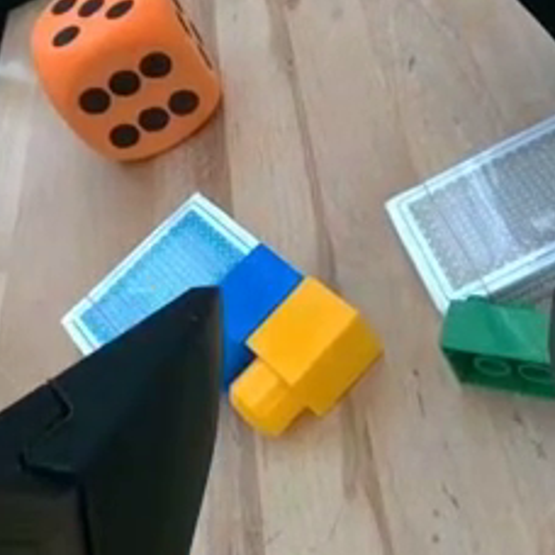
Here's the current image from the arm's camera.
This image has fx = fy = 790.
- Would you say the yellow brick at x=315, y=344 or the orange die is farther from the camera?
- the orange die
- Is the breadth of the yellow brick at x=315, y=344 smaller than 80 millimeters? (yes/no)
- yes
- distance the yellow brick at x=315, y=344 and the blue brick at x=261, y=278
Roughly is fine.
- 43 millimeters
